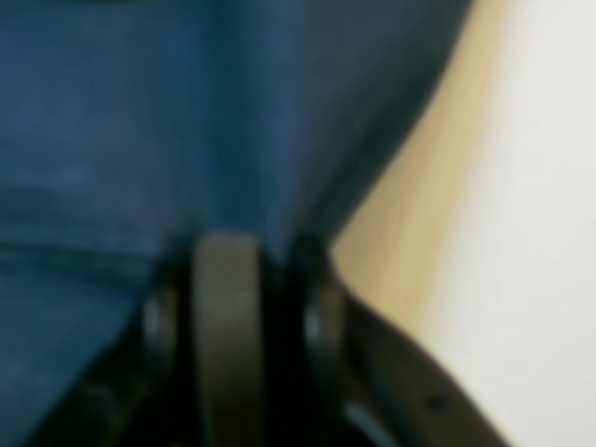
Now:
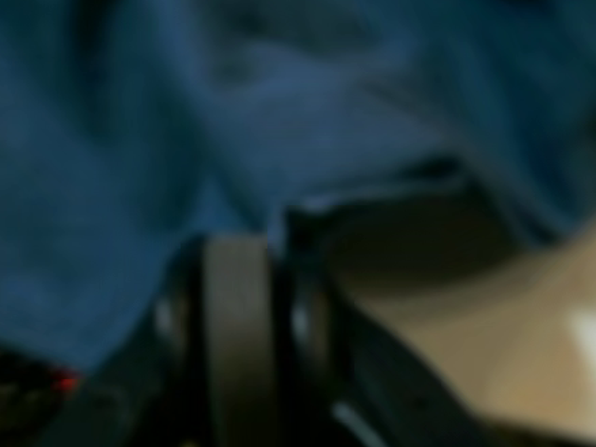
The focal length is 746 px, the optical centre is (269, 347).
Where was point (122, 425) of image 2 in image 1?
on the gripper
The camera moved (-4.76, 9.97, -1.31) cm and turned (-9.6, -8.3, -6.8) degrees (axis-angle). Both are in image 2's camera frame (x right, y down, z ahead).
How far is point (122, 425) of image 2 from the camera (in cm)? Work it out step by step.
Same point in image 1: it moves with the camera, so can't triangulate
Estimated depth ≈ 7.9 cm
